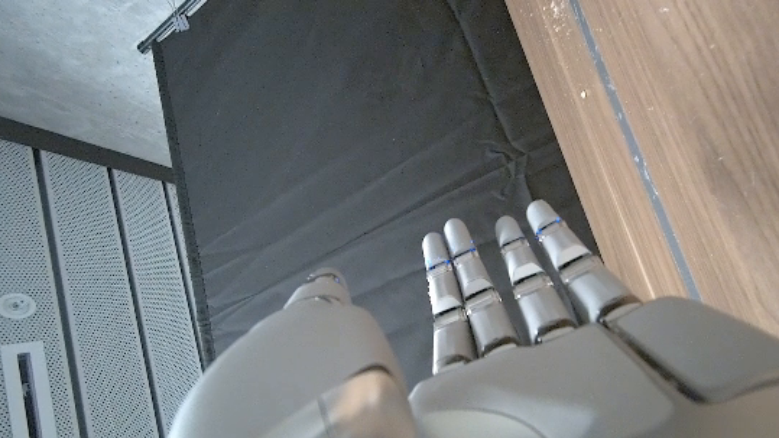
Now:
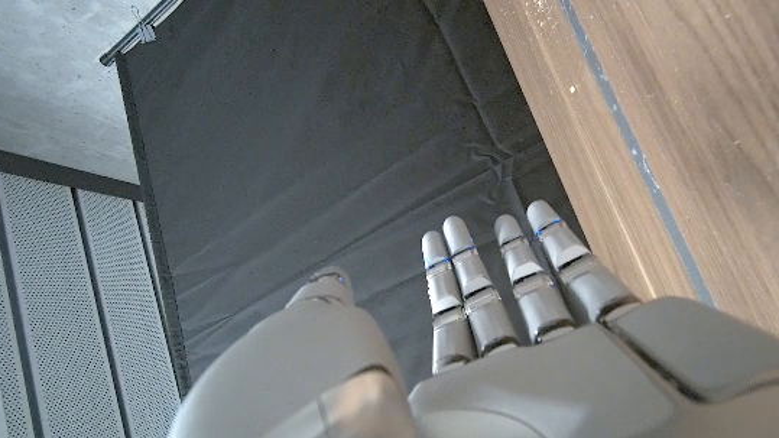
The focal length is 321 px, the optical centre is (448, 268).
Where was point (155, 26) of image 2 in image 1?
[189, 16]
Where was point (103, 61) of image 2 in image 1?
[140, 48]
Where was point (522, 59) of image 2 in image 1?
[539, 60]
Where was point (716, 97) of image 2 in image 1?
[703, 117]
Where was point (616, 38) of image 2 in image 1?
[621, 52]
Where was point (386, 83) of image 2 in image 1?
[406, 77]
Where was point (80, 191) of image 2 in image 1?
[115, 171]
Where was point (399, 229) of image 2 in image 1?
[413, 220]
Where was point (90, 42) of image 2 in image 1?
[128, 30]
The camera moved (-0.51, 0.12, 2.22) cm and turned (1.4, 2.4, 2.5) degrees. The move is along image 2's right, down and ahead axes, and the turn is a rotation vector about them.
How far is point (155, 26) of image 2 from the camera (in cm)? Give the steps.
Same point in image 1: (189, 16)
Lens distortion: small, but non-square pixels can throw off triangulation
Depth ≈ 82.3 cm
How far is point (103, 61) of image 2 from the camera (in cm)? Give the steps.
Same point in image 1: (140, 48)
Lens distortion: small, but non-square pixels can throw off triangulation
Depth ≈ 87.9 cm
